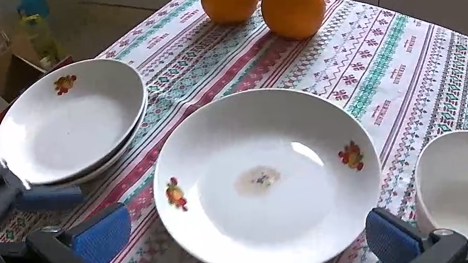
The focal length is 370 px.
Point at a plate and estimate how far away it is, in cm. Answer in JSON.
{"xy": [268, 180], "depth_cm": 31.6}
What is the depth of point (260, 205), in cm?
29.9
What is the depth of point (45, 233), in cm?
9.0
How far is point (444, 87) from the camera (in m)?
0.378
